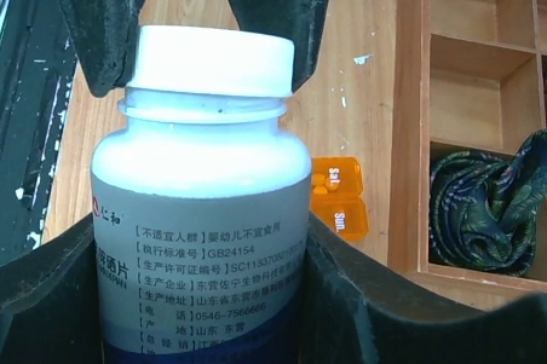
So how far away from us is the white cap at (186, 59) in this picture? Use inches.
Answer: 3
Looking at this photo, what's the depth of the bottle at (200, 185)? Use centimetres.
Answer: 9
